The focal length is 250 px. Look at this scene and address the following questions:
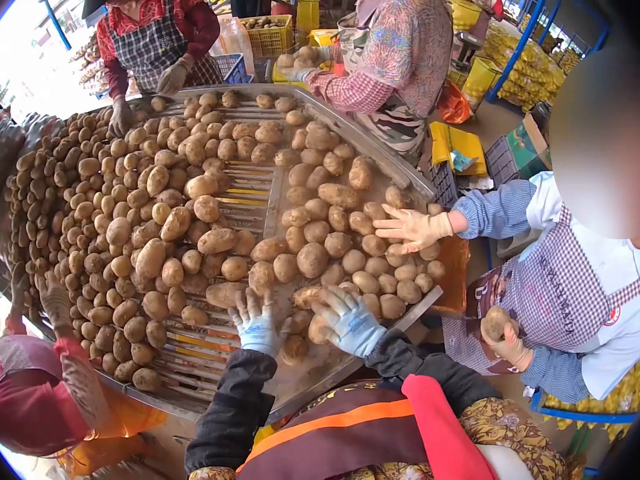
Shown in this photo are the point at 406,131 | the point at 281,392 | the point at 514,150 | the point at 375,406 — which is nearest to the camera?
the point at 375,406

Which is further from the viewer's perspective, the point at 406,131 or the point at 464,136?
the point at 464,136

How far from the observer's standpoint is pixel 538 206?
0.357 metres

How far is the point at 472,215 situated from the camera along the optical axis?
480 millimetres

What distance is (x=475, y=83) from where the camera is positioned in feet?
4.407

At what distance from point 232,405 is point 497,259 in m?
1.519

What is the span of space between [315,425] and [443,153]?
57.94 inches

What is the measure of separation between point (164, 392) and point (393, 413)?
535 millimetres

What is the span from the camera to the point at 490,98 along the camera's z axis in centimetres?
179.1

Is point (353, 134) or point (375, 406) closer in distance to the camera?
point (375, 406)

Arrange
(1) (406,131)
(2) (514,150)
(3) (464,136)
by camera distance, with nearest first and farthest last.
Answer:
(1) (406,131) < (2) (514,150) < (3) (464,136)

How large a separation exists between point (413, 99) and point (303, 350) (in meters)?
0.615

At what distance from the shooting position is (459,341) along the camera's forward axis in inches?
29.48

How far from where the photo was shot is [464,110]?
1.513 m

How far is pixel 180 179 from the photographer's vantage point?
57.1 cm

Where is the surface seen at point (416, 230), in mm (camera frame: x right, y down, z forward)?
(227, -21, 542)

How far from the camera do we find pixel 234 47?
4.304ft

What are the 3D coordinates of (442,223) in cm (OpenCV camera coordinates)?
(28.4, -3.8, 51.7)

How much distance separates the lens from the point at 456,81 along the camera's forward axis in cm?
166.6

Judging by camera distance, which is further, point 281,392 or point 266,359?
point 281,392

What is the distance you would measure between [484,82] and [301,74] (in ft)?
5.673

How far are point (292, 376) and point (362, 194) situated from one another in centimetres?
49.3

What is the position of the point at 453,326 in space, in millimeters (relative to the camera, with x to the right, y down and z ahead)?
(524, 335, 811)
